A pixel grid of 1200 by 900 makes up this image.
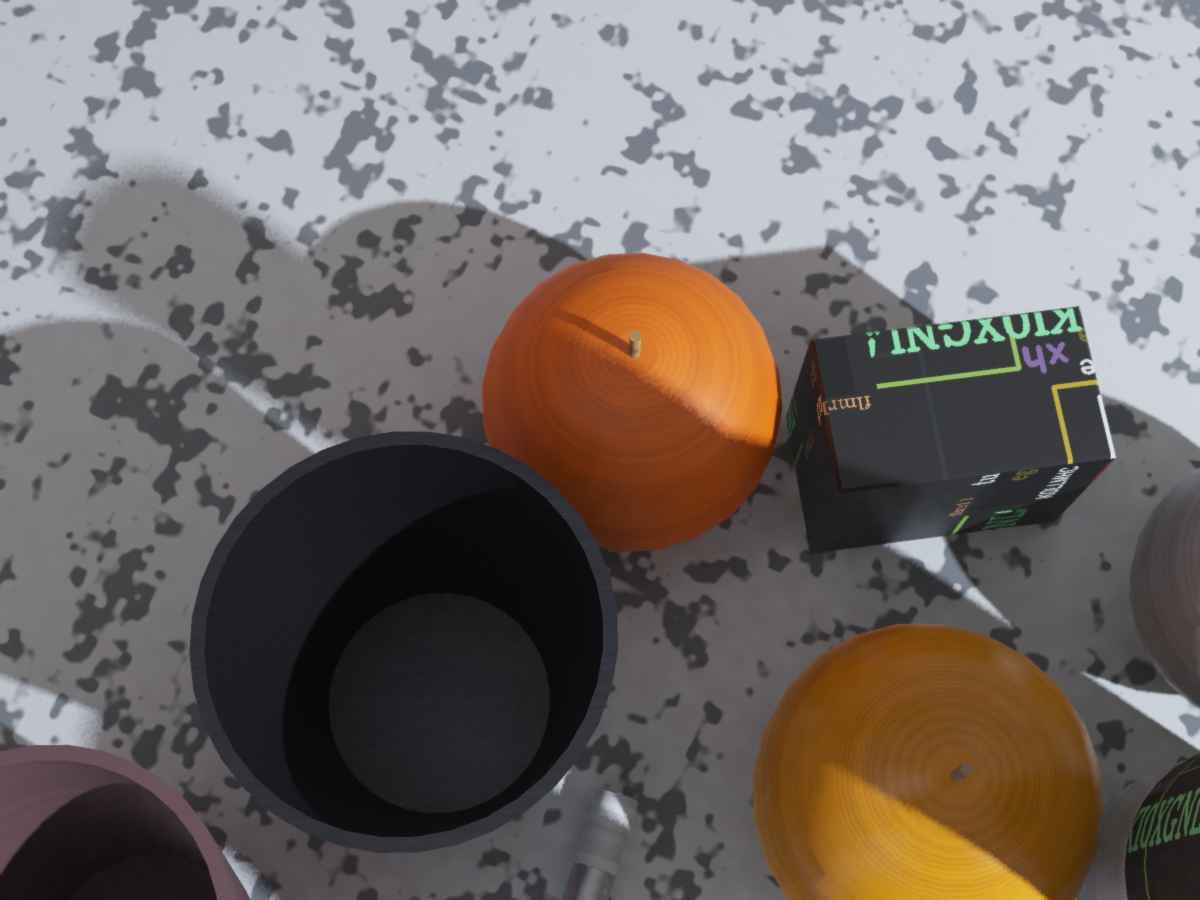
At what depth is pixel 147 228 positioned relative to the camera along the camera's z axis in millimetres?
462

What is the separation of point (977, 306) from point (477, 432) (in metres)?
0.137

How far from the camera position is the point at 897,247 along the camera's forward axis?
46.0cm

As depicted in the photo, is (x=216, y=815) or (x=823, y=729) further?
(x=216, y=815)

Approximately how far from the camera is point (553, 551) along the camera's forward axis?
368mm

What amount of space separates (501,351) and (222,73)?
14.1cm

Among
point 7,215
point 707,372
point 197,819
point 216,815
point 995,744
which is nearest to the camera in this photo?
point 197,819

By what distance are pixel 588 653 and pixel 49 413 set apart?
17.3cm

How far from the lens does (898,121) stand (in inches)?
18.58

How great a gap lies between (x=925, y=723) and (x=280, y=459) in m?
0.183

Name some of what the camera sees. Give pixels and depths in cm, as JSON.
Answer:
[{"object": "box", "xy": [946, 428], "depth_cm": 38.6}]

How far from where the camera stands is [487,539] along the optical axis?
1.281 feet

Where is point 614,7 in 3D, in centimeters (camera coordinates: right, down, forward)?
(0.4, -12.5, 48.3)

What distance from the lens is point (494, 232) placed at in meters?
0.461

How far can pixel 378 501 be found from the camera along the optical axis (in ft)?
1.234

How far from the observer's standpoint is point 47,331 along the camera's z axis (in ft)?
1.484

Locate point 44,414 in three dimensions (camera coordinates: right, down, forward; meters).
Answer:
(-0.145, -0.009, 0.445)

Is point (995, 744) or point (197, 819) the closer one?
point (197, 819)
